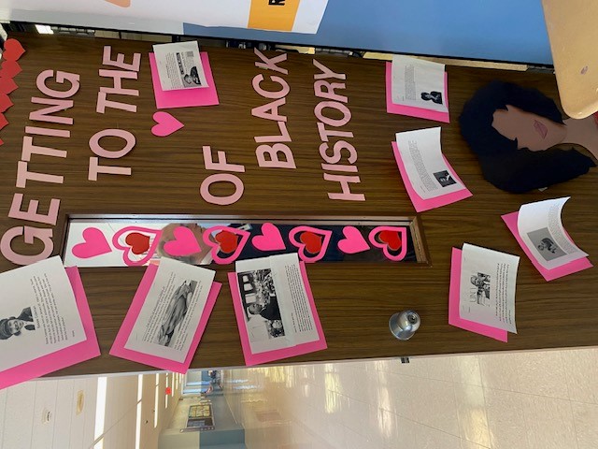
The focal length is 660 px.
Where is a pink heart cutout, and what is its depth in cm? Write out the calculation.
Position in the image: (128, 247)
Edge pixels: (115, 247), (159, 238)
Size in pixels = √((159 − 115)² + (247 − 238)²) = 45 px
Actual size ≈ 13.2 cm
Distance from the camera = focal length × actual size ÷ size in pixels = 660 × 13.2 ÷ 45 = 193.6 cm
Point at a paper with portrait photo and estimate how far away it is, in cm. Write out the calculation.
Position in the image: (275, 309)
Edge pixels: (260, 258), (288, 355)
Size in pixels = √((288 − 260)² + (355 − 258)²) = 101 px
Actual size ≈ 29.5 cm
Distance from the camera = focal length × actual size ÷ size in pixels = 660 × 29.5 ÷ 101 = 192.8 cm
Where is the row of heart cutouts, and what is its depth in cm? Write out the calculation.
Position in the image: (237, 239)
Edge pixels: (75, 245), (405, 239)
Size in pixels = √((405 − 75)² + (245 − 239)²) = 330 px
Actual size ≈ 102.1 cm
Distance from the camera = focal length × actual size ÷ size in pixels = 660 × 102.1 ÷ 330 = 204.2 cm
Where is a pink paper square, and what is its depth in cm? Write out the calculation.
Position in the image: (135, 313)
Edge pixels: (111, 354), (221, 284)
Size in pixels = √((221 − 111)² + (354 − 284)²) = 130 px
Actual size ≈ 35.8 cm
Distance from the camera = focal length × actual size ÷ size in pixels = 660 × 35.8 ÷ 130 = 181.8 cm
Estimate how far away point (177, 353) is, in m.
1.81
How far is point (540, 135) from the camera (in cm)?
234.6
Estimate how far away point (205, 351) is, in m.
1.84
